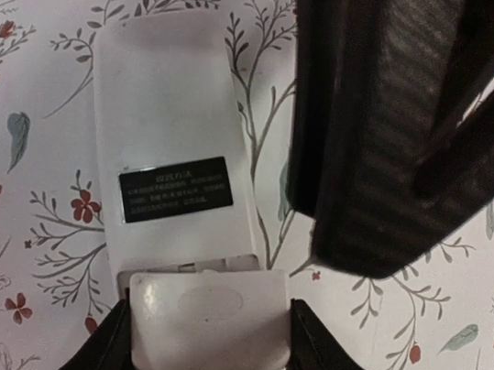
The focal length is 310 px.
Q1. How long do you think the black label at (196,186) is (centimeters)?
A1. 3.6 centimeters.

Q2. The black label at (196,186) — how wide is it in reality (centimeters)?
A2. 1.6 centimeters.

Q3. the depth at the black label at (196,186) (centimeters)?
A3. 10.3 centimeters.

